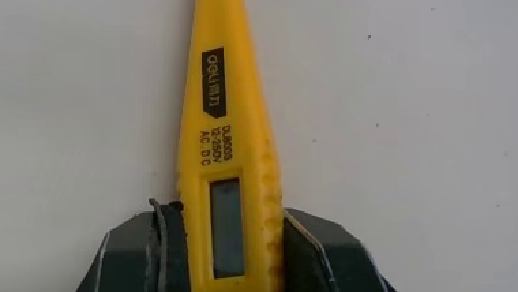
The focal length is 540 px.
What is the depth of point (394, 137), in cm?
10.6
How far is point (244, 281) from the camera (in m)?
0.085
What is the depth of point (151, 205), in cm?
9.4
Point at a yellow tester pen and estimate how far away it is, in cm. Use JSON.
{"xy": [226, 163], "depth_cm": 9.4}
